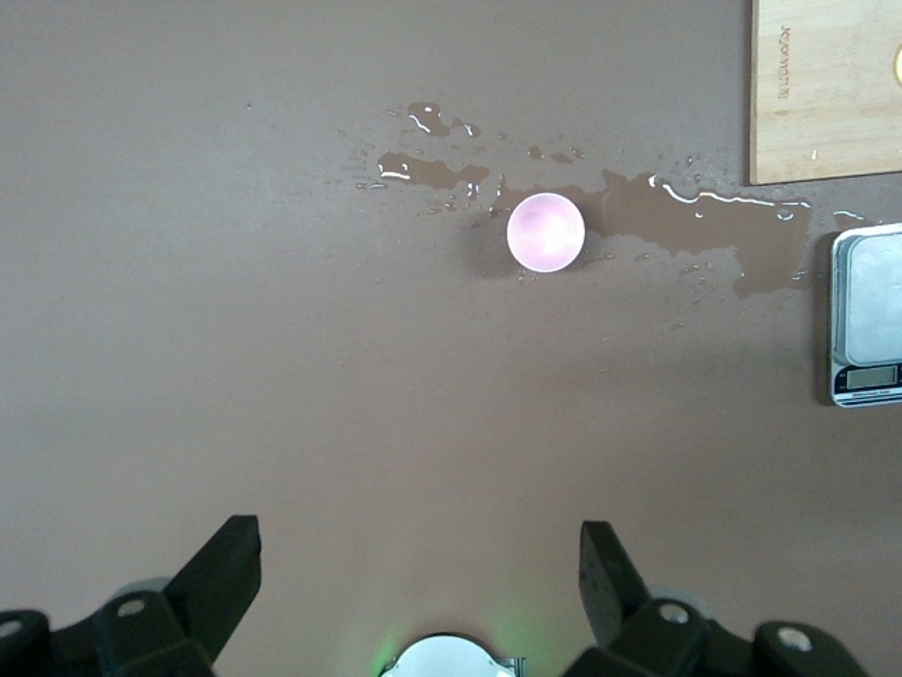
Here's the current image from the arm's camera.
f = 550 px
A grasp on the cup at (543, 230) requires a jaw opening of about 8.0 centimeters.
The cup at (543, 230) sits 56.2 centimeters from the camera.
